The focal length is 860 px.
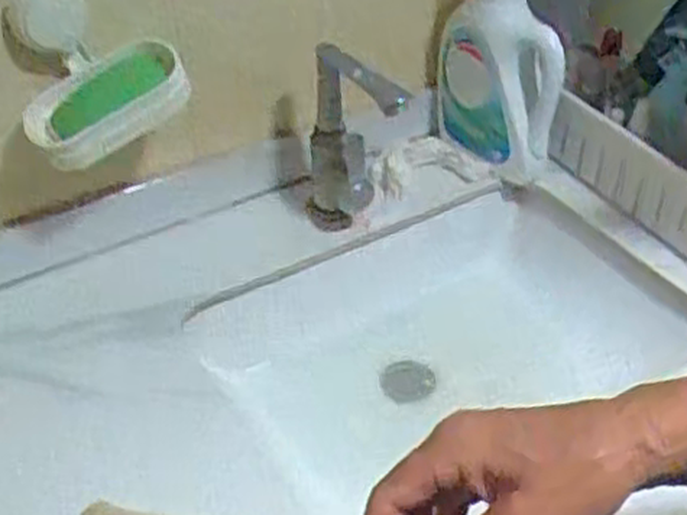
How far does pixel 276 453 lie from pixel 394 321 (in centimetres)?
19.7

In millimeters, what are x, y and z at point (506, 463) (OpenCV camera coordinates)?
(72, 91, 377)

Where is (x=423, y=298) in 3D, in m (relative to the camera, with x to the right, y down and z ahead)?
(0.092, 0.048, 0.996)

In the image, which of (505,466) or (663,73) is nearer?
(505,466)

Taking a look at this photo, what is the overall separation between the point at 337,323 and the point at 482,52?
0.338 meters

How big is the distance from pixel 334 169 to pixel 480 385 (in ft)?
1.111

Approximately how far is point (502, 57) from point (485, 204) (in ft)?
0.560

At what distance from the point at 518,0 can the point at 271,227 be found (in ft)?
1.189

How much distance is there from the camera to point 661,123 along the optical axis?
86.9 cm

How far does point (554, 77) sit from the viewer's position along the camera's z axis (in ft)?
2.936

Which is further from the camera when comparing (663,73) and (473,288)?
(473,288)

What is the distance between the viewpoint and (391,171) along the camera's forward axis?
94.0 centimetres

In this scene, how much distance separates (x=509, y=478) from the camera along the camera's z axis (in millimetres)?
374

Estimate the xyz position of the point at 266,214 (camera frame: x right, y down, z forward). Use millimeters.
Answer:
(-83, -46, 935)

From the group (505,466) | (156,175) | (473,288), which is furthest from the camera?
(473,288)

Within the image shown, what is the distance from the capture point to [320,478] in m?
0.991

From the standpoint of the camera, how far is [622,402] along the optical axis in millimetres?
398

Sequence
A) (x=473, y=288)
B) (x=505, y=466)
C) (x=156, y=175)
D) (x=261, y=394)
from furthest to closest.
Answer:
1. (x=473, y=288)
2. (x=261, y=394)
3. (x=156, y=175)
4. (x=505, y=466)

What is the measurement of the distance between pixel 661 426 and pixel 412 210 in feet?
1.962

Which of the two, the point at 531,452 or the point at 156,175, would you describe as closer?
the point at 531,452

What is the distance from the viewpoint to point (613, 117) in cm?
92.8

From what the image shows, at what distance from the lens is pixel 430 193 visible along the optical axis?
3.173 ft

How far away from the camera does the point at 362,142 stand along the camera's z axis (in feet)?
3.048
